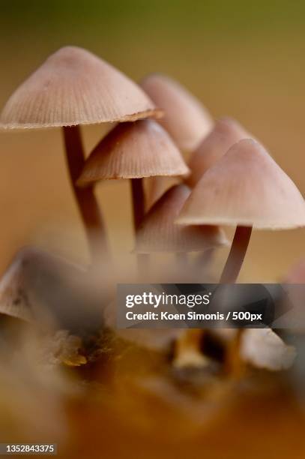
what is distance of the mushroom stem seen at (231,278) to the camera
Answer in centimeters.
14
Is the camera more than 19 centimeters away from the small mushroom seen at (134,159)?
No.
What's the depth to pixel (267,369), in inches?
6
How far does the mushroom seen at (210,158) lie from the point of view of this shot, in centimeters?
15
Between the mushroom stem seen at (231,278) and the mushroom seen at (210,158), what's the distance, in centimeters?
2
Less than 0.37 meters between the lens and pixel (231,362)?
Yes.
